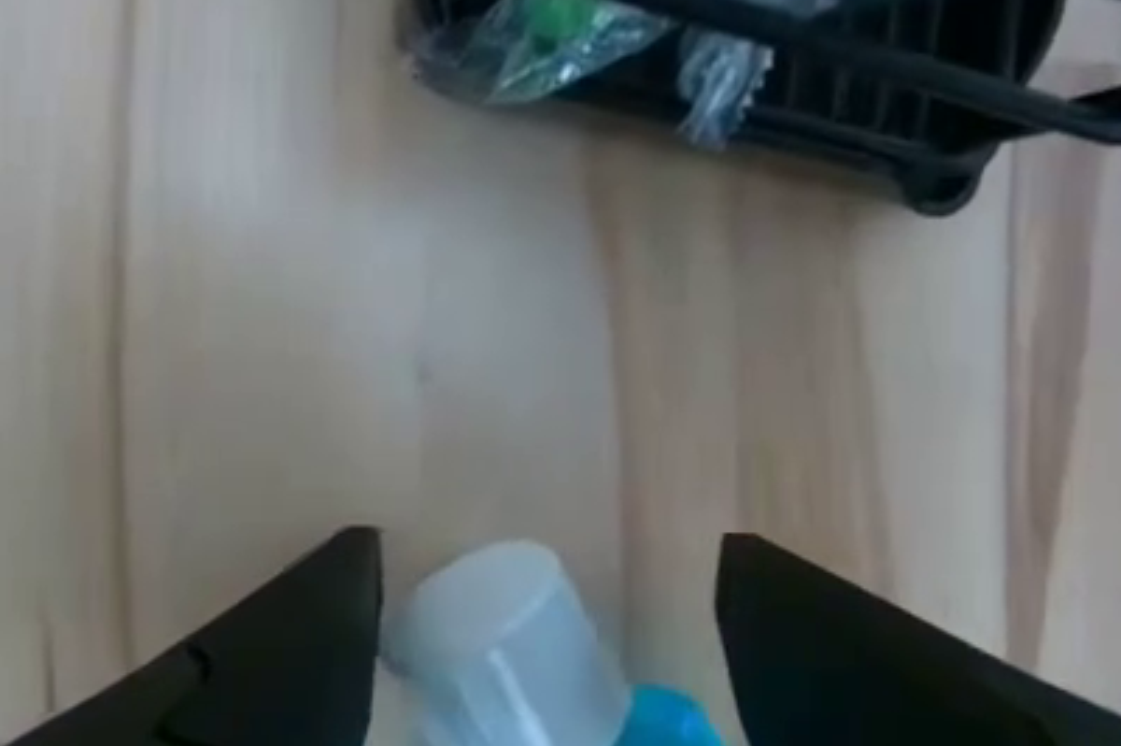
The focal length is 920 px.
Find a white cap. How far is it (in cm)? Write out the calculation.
Position in the image: (497, 649)
Edge pixels: (421, 723), (593, 629)
Size in pixels = sqrt((593 - 421)^2 + (723 - 629)^2) = 196 px
Physical size ≈ 2.3 cm
Distance from the camera = focal length * physical size / size in pixels = 920 * 2.3 / 196 = 10.8 cm
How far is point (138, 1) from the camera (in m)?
0.097
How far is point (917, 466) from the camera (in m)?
0.131
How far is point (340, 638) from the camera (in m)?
0.086
